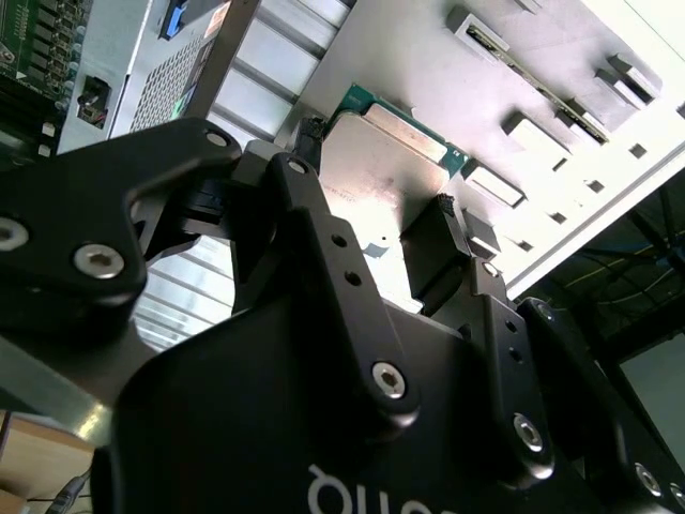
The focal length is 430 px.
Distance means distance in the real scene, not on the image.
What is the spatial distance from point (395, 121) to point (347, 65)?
0.196 metres

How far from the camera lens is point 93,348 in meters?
0.063

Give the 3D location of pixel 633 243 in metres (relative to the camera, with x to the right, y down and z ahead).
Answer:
(0.949, -0.038, 1.359)

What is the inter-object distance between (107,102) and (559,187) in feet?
1.140

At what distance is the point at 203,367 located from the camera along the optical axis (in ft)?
0.209

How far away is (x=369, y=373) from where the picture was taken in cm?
6.6

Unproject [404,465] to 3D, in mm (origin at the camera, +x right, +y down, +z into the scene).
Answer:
(10, 33, 66)

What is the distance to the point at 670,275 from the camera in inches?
57.81

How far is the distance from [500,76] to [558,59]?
40 millimetres

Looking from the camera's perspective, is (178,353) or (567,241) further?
(567,241)

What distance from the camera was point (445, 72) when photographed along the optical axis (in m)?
0.304

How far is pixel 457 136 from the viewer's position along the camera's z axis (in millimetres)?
333

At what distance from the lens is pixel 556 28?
0.930 ft

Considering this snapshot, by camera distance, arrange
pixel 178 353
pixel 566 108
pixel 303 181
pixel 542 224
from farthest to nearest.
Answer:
1. pixel 542 224
2. pixel 566 108
3. pixel 303 181
4. pixel 178 353

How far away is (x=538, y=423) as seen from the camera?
7.8 centimetres

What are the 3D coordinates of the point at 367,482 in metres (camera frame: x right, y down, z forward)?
(0.004, 0.033, 0.062)

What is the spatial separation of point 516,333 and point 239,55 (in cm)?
28.7

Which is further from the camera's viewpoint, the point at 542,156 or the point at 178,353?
the point at 542,156

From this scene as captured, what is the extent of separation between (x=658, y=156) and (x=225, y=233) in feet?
1.253

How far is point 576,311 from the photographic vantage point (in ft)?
5.115

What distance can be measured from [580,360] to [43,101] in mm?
375

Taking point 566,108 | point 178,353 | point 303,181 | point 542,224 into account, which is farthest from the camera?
point 542,224

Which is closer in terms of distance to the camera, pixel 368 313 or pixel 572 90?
pixel 368 313
